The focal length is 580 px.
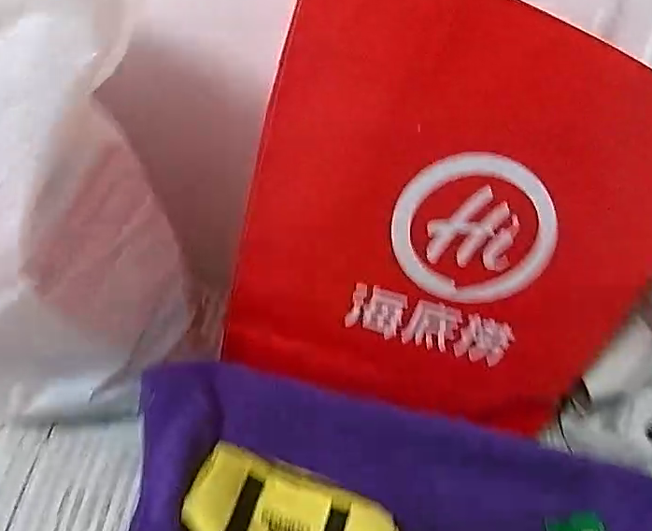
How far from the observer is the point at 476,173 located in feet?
0.888

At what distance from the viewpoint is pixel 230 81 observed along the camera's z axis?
368mm

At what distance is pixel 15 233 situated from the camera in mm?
197

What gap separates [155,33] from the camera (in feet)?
1.141

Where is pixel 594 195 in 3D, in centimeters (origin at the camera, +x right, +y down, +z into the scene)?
(13.4, -4.2, 27.1)

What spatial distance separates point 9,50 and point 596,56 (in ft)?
0.780

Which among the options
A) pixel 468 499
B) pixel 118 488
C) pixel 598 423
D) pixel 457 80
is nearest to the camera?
pixel 457 80

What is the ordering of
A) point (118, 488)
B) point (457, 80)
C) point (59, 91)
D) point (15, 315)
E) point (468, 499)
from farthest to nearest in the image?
1. point (468, 499)
2. point (118, 488)
3. point (457, 80)
4. point (15, 315)
5. point (59, 91)

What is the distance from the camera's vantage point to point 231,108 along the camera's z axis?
37.7 centimetres

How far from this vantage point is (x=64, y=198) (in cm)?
21.5

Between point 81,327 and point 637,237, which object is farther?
point 637,237

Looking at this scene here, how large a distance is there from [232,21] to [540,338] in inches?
10.77

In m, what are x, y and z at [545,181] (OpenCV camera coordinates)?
(0.107, -0.046, 0.269)

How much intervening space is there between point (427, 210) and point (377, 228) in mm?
27

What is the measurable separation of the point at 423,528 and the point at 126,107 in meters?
0.337

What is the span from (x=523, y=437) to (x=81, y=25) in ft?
1.107

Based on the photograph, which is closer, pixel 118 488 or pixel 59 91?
pixel 59 91

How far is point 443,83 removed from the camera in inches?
9.82

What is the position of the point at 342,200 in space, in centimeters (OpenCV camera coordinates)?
(0.8, -3.3, 28.6)

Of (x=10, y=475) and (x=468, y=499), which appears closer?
(x=10, y=475)

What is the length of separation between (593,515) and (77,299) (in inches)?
13.94

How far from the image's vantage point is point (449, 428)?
0.338 metres

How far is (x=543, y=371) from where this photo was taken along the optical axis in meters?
0.336
